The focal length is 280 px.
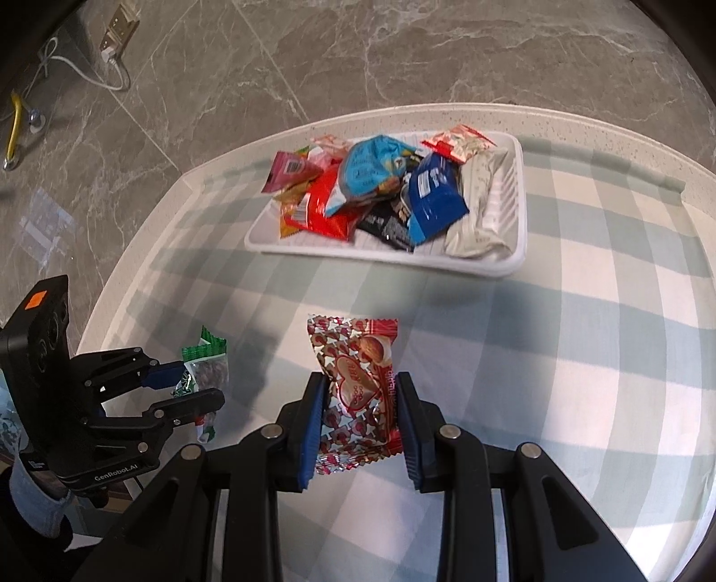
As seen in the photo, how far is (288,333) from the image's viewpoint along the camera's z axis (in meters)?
0.237

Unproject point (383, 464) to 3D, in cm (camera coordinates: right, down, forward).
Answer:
(1.6, 10.1, 15.9)

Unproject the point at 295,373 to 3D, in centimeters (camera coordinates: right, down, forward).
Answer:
(-5.2, 5.2, 21.6)

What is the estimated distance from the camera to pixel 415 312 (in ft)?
0.663

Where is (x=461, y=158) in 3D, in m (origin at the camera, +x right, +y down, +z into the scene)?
(0.088, -0.130, 0.199)

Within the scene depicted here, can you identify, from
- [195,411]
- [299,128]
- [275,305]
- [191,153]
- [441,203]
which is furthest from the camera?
[191,153]

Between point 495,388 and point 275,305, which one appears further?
point 275,305

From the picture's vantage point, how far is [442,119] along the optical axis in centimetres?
25.3

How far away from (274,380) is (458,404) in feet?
0.484

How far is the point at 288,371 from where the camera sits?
0.717 feet

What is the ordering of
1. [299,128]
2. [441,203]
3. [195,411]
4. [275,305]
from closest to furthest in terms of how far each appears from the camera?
[195,411], [441,203], [275,305], [299,128]

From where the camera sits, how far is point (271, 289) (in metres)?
0.271

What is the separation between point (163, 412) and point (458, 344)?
0.653 ft

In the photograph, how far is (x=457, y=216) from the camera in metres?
0.180

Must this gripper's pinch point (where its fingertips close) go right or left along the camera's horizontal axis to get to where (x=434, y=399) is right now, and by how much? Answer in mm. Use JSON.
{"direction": "right", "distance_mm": 48}

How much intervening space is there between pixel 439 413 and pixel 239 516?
0.073 m

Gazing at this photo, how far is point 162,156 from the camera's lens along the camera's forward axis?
48.8 cm

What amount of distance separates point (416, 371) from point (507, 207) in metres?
0.156

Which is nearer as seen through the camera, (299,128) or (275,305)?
(275,305)

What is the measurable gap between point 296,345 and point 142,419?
0.140m

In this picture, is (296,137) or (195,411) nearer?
(195,411)

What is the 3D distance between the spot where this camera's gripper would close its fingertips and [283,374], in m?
0.112

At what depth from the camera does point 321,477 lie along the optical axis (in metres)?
0.167

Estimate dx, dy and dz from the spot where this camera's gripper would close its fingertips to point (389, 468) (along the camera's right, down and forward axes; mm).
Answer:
(18, 66, 26)

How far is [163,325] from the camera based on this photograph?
0.334 metres

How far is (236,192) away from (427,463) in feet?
1.713

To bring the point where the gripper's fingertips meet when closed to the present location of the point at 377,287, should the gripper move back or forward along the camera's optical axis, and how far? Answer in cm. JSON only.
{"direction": "forward", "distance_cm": 9.6}
